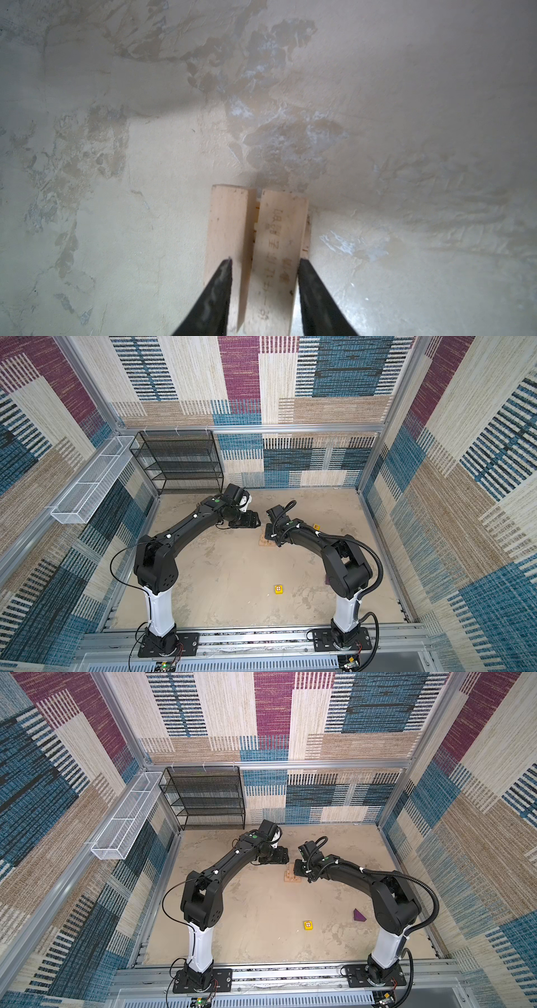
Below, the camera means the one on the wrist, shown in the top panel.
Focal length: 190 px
Question: Distance the end effector must still advance to draw level with the printed plank located at (280, 226)?
Answer: 1.3 centimetres

Question: Alignment to the printed plank located at (280, 226), two components please: lateral and vertical.
Answer: Right by 0.9 centimetres and up by 1.6 centimetres

